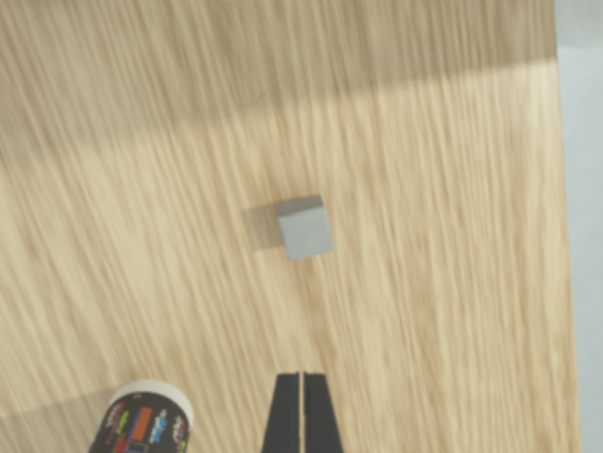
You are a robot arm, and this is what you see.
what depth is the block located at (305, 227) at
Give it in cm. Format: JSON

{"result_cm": 34.9}

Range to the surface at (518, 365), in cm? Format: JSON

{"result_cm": 42.5}

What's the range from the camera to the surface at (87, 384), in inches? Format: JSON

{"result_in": 16.4}

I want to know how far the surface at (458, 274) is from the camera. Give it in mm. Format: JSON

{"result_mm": 398}

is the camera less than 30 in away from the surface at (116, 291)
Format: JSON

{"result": true}

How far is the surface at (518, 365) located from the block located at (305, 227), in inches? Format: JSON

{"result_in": 8.2}

